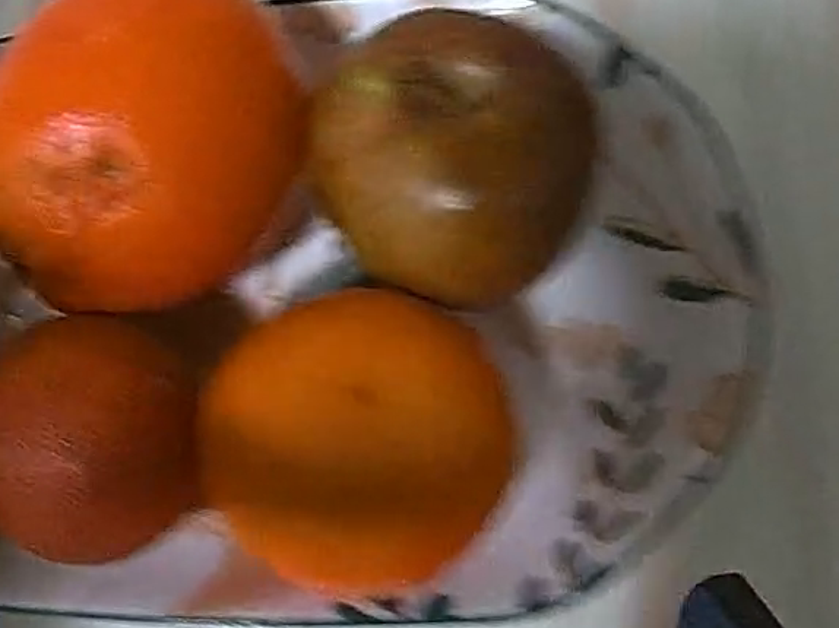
Operator: Splitting the image down the middle, would the right piece hold more or less of the orange located at [139, 120] than the left piece?
Robot: less
Operator: Moving sideways, through which edge could the flowered plate located at [627, 358] leave the frame after the shorter trip: left or right?
Robot: right
